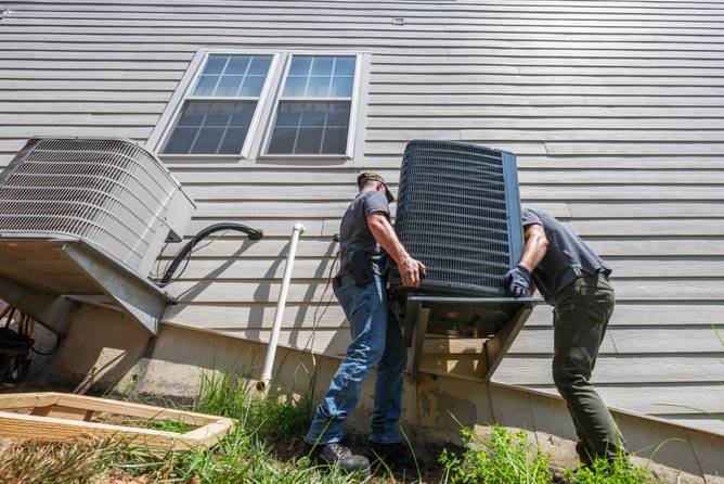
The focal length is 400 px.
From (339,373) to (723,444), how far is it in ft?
7.99

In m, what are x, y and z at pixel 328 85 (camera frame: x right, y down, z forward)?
(-0.38, -1.78, 4.48)

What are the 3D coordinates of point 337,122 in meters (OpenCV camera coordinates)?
(-0.25, -1.25, 4.11)

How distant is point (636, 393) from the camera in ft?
8.35

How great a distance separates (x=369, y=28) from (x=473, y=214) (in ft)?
13.1

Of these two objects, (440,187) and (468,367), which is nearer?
(440,187)

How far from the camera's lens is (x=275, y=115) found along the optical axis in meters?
4.17

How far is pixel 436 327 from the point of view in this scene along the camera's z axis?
90.7 inches

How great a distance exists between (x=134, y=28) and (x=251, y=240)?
154 inches

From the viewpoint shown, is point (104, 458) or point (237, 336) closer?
point (104, 458)

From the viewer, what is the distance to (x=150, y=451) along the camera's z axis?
1657mm

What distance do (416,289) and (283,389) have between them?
4.15 ft

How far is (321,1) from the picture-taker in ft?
17.8

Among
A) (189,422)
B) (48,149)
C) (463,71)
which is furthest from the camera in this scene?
(463,71)

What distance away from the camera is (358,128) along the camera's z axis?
394cm

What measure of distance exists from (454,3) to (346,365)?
5.35 meters

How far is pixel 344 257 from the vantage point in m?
2.33

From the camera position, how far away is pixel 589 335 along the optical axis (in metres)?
2.02

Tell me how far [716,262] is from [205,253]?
4.08m

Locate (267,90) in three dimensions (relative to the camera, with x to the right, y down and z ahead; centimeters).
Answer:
(-105, -167, 436)

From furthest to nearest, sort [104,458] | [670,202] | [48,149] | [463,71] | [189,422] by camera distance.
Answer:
[463,71], [670,202], [48,149], [189,422], [104,458]

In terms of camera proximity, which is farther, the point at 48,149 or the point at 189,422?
the point at 48,149

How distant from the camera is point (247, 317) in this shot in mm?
2842
